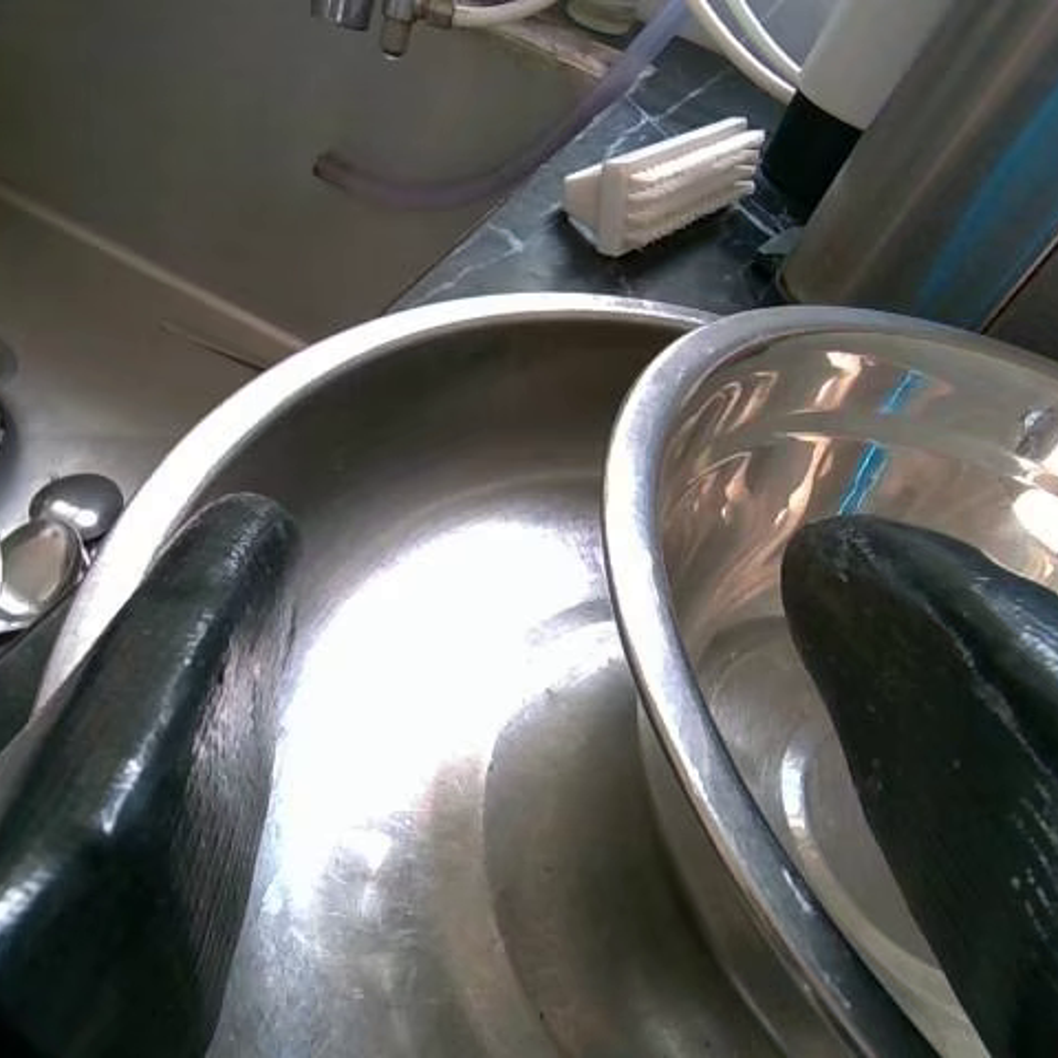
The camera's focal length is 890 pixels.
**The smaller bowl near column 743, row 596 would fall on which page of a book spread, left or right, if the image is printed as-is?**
right

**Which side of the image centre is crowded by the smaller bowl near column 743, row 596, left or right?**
right

